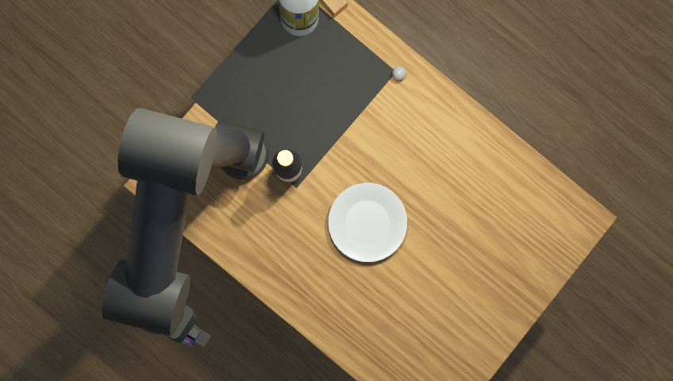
(1) Would you say the plate @ (367, 222) lies more than 2 feet from where the camera is?
1. Yes
2. No
Solution: 1.
(2) Out of the bottle @ (287, 166) and the spot at (225, 5), which is closer in?
1. the bottle @ (287, 166)
2. the spot at (225, 5)
Solution: 1.
(3) What depth does the camera see the ball @ (399, 73) at?
1. 12.7 feet
2. 5.0 feet
3. 7.9 feet
4. 20.4 feet
Solution: 2.
(4) What distance is the spot at (418, 196) from the camera at?
1. 5.0 feet
2. 2.4 feet
Solution: 1.
(5) Which is at a greater distance from the camera, the spot at (355, 256) or the spot at (635, 259)?
1. the spot at (355, 256)
2. the spot at (635, 259)
Solution: 2.
